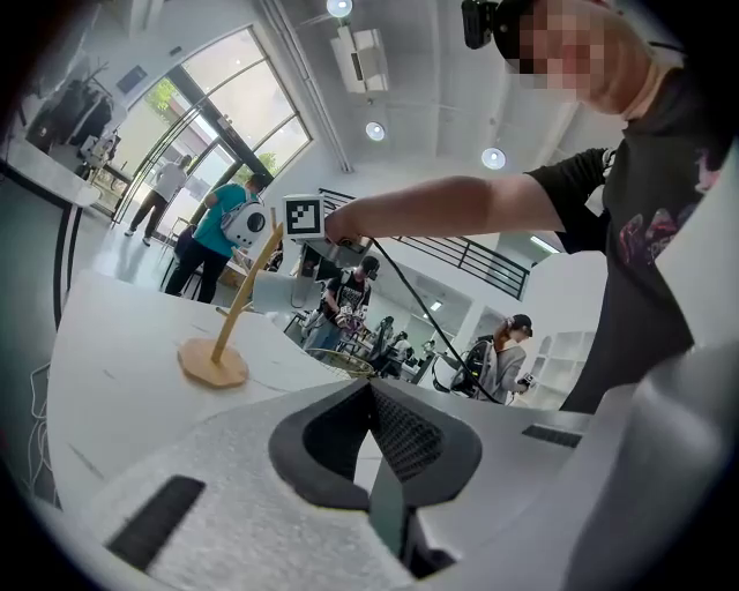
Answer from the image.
What is the depth value of the mug tree seen at (x=230, y=329)? Give it in centimeters. A rough figure will do. 30 centimetres
is point (x=499, y=161) closer than 600 centimetres to the camera yes
How far back from the lens is point (x=226, y=174)? Give it in centimeters. A rough figure will do. 275 centimetres
how far behind point (x=390, y=374), depth-wise, is point (x=460, y=261)? Give it in centimeters. A rough figure will do. 77 centimetres
How much farther into the scene does point (x=527, y=299) lie than point (x=270, y=354)? Give it in centimeters. A rough figure will do. 237 centimetres
At what distance from the camera does point (x=403, y=177) appear? Give it in centimeters. A rough figure will do. 429 centimetres
need distance point (x=403, y=177) to the mug tree seen at (x=230, y=329)
Give it in centimeters. A rough figure will do. 533 centimetres
